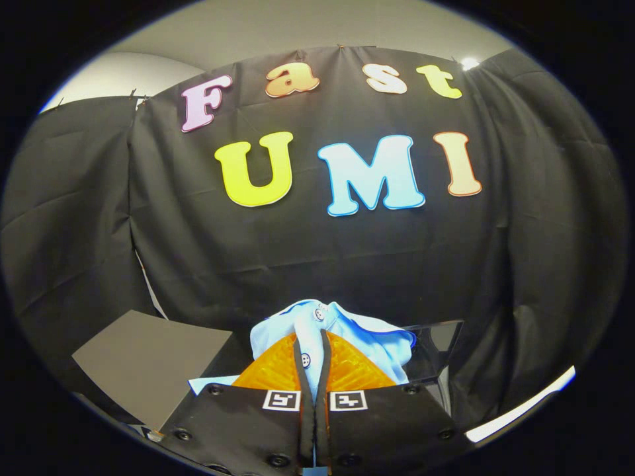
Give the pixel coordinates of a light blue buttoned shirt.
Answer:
(344, 330)

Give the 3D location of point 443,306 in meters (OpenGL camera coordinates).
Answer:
(0.559, -0.340, -0.796)

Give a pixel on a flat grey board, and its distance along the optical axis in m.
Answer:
[153, 359], 0.248 m

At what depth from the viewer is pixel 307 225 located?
807mm

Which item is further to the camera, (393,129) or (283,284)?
(283,284)

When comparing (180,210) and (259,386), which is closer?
(259,386)

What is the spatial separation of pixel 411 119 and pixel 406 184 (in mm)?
302

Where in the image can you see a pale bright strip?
(523, 403)

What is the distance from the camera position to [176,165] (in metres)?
0.73

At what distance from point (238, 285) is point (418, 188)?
2.765 ft

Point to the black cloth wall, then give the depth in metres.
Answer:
(311, 251), 0.827 metres

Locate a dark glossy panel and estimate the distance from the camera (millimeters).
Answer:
[437,350], 292 millimeters

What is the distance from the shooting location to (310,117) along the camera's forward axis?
709 millimetres

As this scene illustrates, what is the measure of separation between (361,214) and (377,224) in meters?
0.07

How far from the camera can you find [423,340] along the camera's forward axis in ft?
0.96

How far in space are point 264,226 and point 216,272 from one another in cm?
31.3

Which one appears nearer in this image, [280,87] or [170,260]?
[280,87]

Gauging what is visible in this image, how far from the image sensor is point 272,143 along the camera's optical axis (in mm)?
752

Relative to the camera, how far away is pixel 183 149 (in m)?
0.73

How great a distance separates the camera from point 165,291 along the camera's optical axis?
784 millimetres

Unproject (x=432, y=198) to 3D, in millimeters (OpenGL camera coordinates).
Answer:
(422, 170, -704)

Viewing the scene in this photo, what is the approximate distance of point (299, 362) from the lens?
92 millimetres
